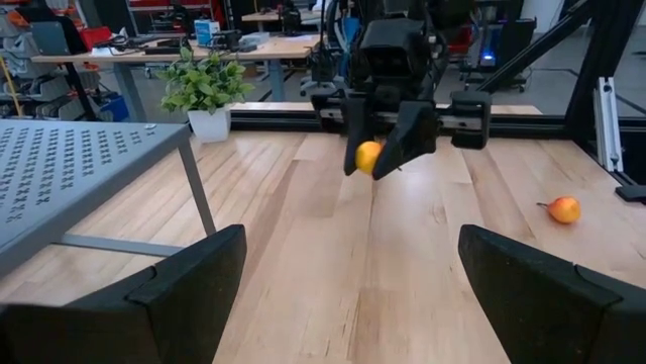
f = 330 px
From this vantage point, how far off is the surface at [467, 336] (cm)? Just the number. 26.8
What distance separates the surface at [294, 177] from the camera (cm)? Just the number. 50.5
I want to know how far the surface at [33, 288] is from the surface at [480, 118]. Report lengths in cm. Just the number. 47.2
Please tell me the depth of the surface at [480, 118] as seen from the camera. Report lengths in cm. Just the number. 28.5
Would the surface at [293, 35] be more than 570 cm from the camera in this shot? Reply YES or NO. NO
